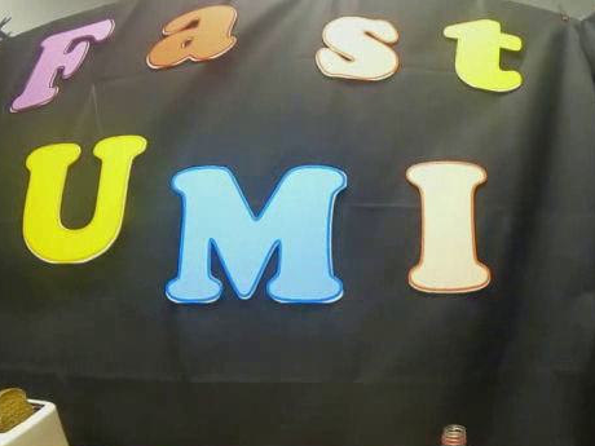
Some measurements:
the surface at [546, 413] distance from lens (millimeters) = 632
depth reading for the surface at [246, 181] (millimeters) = 860
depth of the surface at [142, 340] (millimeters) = 794
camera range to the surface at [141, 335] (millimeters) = 796
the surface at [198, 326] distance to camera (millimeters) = 796
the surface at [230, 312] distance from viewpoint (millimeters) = 800
